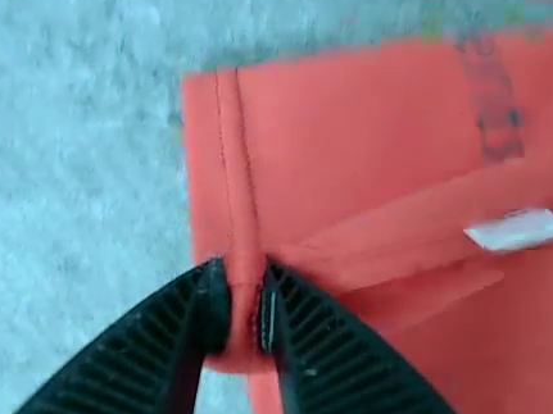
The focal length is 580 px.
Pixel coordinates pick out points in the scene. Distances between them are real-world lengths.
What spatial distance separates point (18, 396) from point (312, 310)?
15.7 centimetres

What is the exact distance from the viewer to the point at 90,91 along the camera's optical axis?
0.599ft

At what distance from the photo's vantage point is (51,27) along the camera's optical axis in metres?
0.176

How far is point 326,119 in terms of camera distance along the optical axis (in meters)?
0.162

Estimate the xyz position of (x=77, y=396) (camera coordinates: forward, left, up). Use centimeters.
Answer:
(8.9, 3.0, -2.9)

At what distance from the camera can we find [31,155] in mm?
188

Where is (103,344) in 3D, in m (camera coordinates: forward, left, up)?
(0.100, 0.030, -0.023)

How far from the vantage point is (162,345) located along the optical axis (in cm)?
10.2

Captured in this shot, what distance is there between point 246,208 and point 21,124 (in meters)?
0.081

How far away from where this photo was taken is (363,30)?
182 mm

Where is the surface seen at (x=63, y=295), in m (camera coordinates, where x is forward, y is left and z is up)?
(0.206, 0.075, -0.031)

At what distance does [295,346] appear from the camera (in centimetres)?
10.2

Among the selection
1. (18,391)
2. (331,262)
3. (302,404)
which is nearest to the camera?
(302,404)

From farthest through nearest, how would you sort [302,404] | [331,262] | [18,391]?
[18,391], [331,262], [302,404]

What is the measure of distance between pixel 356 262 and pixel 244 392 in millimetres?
90

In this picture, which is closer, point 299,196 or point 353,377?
point 353,377

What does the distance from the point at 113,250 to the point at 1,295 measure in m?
0.043

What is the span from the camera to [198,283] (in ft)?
0.408

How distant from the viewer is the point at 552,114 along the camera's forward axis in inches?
6.37

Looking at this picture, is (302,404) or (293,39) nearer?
(302,404)

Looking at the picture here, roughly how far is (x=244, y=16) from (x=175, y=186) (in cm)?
6.0

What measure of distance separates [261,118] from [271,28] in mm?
35

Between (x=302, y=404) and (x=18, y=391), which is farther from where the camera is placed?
(x=18, y=391)
